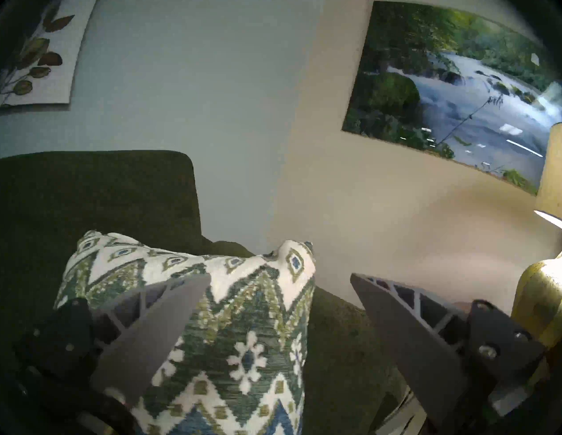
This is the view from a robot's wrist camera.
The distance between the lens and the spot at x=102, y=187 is 0.388 m.
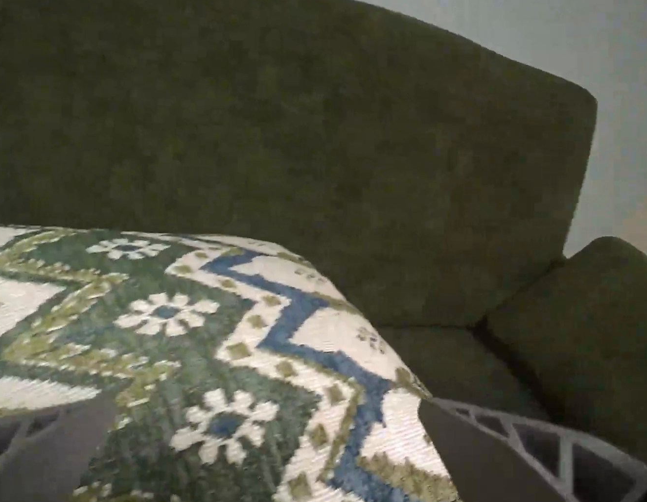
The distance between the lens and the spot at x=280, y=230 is 0.607 m.
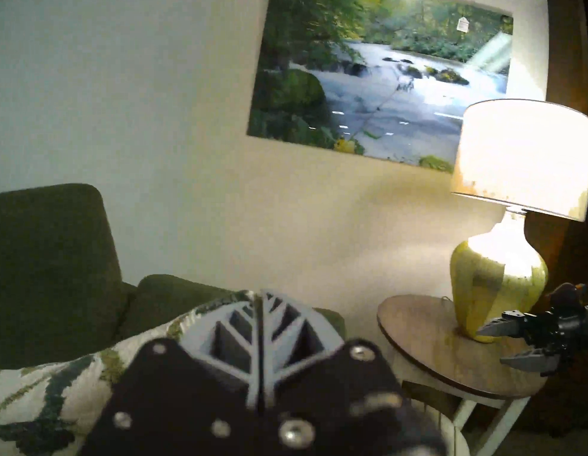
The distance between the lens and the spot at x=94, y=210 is 0.610 m.
